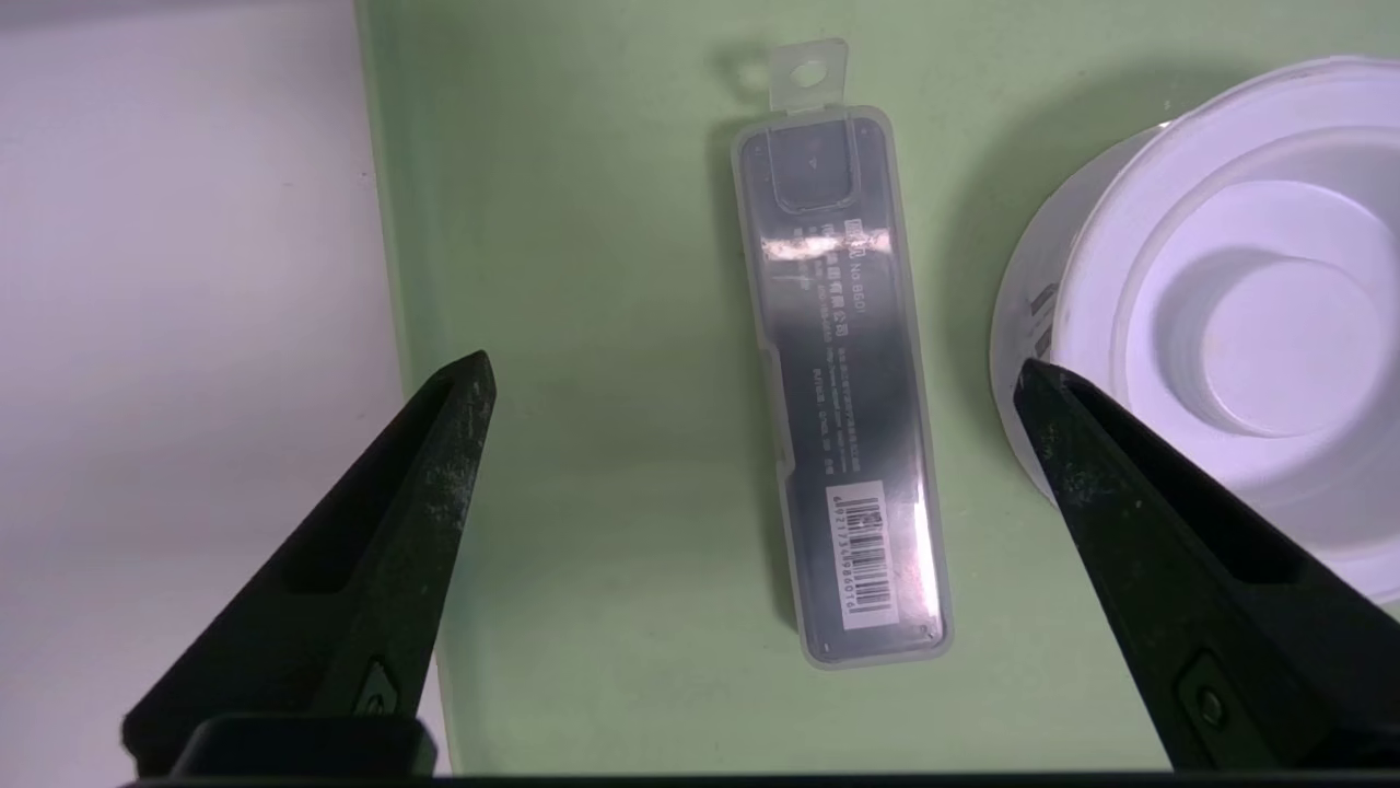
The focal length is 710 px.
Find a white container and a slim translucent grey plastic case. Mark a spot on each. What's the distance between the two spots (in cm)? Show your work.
White container: at (1203, 280), depth ≈ 14.7 cm
Slim translucent grey plastic case: at (814, 157), depth ≈ 15.4 cm
Gap in the image plane ≈ 8.6 cm
Depth gap = 15.4 - 14.7 = 0.7 cm
Distance = sqrt(gap in the image plane^2 + depth gap^2) = sqrt(8.6^2 + 0.7^2) = 8.6 cm
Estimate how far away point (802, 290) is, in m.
0.16
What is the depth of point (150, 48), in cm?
17.7
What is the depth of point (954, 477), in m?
0.17
